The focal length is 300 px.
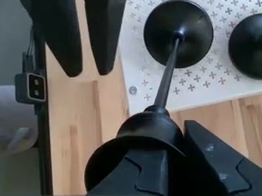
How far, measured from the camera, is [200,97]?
310mm

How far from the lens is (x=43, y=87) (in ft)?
1.726

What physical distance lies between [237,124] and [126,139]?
1.278 feet

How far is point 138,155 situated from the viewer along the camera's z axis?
77mm

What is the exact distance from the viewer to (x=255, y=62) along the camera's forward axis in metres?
0.283

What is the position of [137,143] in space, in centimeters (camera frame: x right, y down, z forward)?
(0.2, 1.2, 8.5)

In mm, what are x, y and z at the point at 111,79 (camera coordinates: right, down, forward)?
(-32, -31, 508)

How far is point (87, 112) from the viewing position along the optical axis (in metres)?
0.513

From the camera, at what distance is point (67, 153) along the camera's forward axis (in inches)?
20.18

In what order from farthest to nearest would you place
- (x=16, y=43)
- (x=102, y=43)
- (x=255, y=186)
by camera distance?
1. (x=16, y=43)
2. (x=102, y=43)
3. (x=255, y=186)

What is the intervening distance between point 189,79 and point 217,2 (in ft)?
0.300

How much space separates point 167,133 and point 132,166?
0.025 metres

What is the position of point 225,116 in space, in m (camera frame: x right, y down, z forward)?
(0.143, 0.029, 0.448)

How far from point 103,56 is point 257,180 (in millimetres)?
98

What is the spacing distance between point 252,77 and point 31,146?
1.359m

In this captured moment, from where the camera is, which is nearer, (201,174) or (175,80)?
(201,174)

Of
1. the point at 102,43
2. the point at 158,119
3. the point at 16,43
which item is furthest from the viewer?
the point at 16,43

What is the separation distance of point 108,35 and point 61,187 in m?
0.421

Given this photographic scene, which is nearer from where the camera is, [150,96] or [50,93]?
[150,96]

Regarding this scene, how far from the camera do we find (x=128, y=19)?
1.128 ft

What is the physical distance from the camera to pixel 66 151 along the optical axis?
0.514 metres

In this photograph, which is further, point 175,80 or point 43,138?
point 43,138

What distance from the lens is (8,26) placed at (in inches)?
64.63
